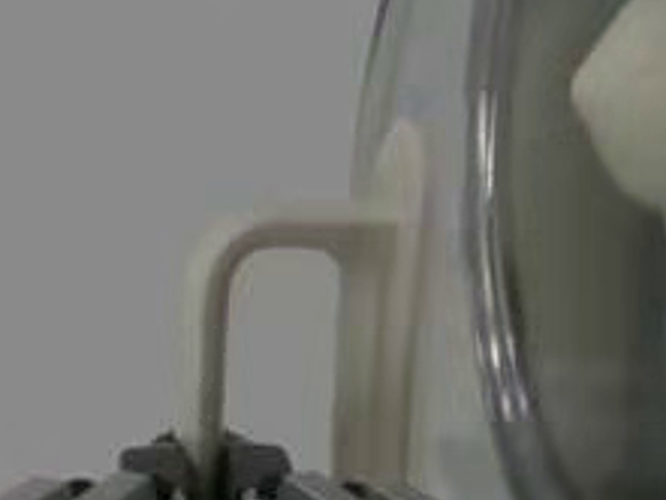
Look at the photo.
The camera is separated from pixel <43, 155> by 20.3 inches.
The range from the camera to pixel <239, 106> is 20.9 inches.
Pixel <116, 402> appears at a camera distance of 21.0 inches.
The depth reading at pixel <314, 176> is 21.3 inches.
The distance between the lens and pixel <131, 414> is 21.1 inches.
